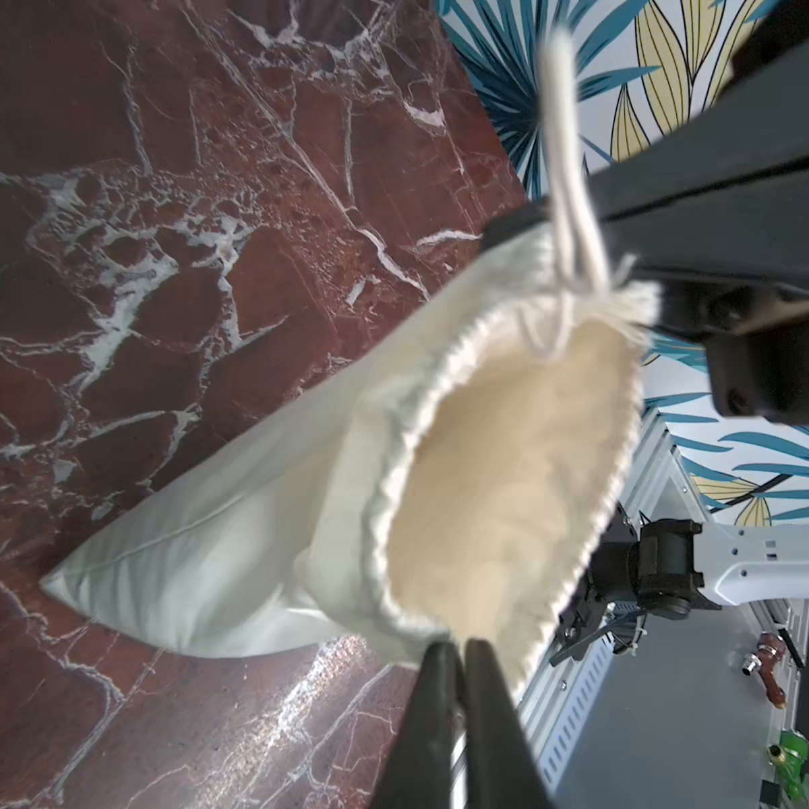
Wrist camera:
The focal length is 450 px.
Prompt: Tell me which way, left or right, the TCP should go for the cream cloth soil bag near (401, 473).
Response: left

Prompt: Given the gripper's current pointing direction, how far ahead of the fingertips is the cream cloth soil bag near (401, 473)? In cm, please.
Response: ~1.3 centimeters

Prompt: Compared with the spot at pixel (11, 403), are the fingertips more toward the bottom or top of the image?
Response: bottom

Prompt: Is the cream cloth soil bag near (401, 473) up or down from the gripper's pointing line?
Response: up

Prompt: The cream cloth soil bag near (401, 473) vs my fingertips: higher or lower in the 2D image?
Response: higher

